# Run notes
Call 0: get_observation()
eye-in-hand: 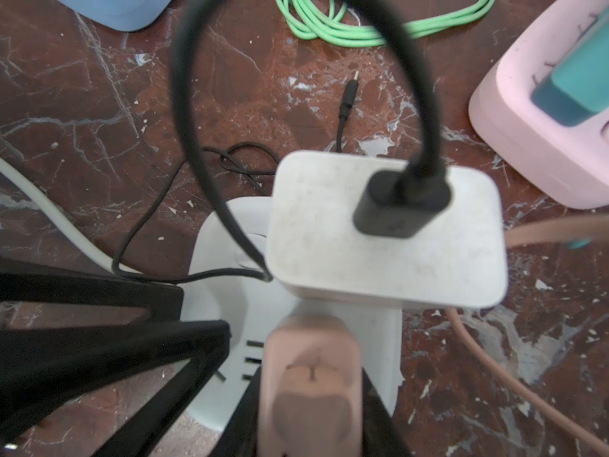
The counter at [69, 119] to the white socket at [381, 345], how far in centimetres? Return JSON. {"estimate_cm": 23.3}
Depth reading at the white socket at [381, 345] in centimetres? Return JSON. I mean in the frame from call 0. {"estimate_cm": 10.7}
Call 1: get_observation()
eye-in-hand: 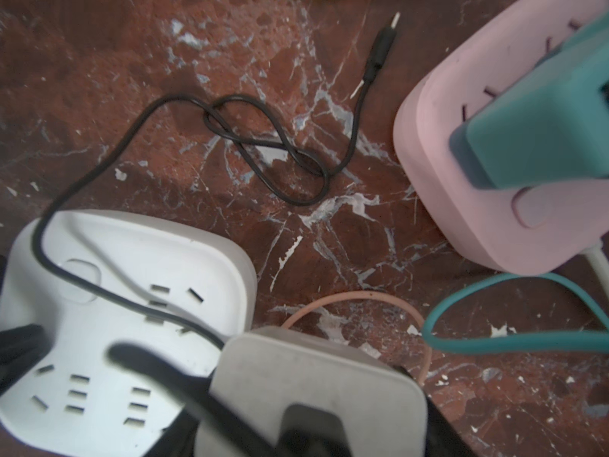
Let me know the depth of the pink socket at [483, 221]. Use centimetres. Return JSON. {"estimate_cm": 10.8}
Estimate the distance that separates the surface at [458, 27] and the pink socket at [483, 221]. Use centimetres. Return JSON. {"estimate_cm": 9.6}
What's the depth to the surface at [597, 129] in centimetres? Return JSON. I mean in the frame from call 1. {"estimate_cm": 6.0}
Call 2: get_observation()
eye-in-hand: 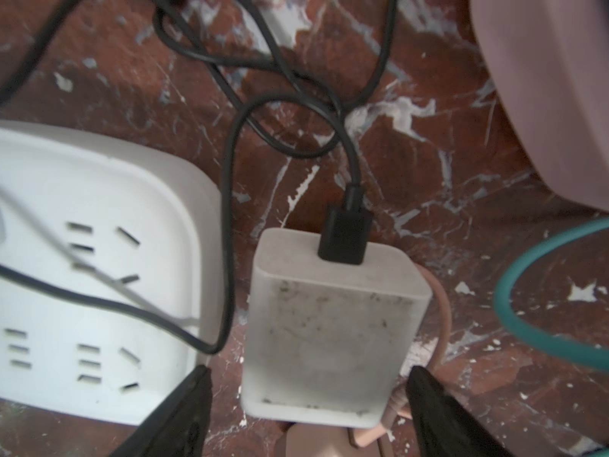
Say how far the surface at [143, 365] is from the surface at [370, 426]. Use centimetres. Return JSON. {"estimate_cm": 8.3}
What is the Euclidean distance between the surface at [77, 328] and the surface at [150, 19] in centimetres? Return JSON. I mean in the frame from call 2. {"estimate_cm": 10.0}
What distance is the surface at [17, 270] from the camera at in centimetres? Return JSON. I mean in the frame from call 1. {"estimate_cm": 10.2}
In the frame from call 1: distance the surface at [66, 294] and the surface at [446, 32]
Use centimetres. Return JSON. {"estimate_cm": 20.7}
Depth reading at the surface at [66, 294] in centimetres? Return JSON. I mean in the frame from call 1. {"estimate_cm": 10.4}
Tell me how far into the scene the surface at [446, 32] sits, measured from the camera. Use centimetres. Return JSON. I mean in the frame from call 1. {"estimate_cm": 13.2}
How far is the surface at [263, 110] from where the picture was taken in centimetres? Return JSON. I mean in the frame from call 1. {"estimate_cm": 12.3}
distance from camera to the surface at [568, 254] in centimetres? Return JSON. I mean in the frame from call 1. {"estimate_cm": 11.1}
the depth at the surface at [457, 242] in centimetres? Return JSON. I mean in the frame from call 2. {"estimate_cm": 10.4}
